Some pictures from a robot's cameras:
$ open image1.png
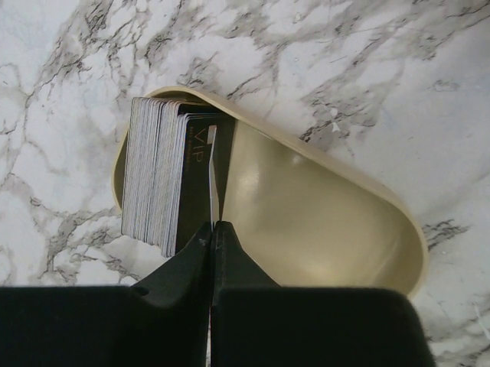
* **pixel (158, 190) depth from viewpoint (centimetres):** 18.3
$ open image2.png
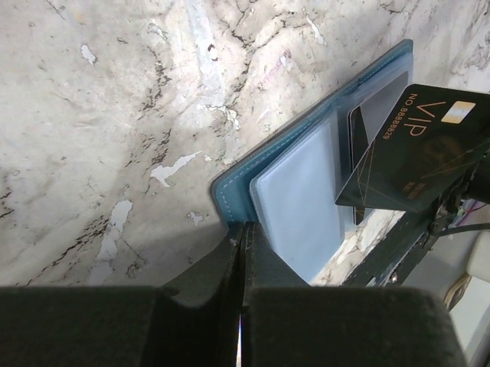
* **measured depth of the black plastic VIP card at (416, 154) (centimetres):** 15.1
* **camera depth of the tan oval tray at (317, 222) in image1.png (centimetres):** 21.9
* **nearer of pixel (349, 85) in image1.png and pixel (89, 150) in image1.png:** pixel (349, 85) in image1.png
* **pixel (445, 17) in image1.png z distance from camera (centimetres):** 18.1
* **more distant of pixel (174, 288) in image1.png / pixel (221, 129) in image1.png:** pixel (221, 129) in image1.png
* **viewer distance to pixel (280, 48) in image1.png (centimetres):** 21.0
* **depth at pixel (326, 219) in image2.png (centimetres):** 18.8
